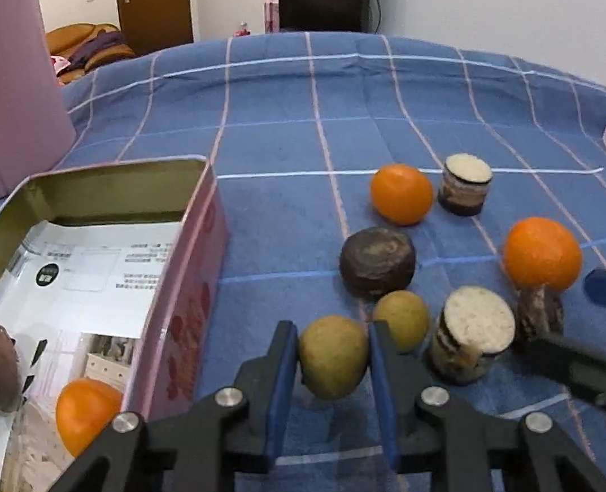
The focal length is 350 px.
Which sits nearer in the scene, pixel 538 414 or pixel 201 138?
pixel 538 414

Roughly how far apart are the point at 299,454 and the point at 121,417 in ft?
0.23

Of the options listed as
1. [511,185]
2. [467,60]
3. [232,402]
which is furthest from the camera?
[467,60]

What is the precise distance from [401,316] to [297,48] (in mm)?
321

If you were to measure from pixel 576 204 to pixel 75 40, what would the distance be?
13.104ft

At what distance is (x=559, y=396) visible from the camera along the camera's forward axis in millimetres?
116

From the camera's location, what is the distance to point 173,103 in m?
0.33

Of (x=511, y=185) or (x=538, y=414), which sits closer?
(x=538, y=414)

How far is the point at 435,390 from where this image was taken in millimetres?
78

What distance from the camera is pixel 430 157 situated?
0.26 m

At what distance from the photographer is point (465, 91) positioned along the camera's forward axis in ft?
1.09

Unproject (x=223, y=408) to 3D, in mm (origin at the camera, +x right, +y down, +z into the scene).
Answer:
(-20, 39, 76)

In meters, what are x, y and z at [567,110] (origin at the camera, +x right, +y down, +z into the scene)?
(0.343, -0.180, 0.328)

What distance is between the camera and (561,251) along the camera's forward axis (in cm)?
14.1

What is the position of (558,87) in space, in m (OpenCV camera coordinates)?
(0.330, -0.210, 0.325)

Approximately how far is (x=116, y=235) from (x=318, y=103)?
22.7 cm

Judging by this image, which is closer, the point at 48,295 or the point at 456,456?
the point at 456,456

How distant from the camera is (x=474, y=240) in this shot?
0.19 m

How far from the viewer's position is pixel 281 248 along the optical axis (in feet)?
0.63

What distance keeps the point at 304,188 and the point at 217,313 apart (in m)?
0.11

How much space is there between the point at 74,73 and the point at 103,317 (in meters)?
3.20

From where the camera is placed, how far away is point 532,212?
210 millimetres

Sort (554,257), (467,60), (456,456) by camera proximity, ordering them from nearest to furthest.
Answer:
(456,456)
(554,257)
(467,60)
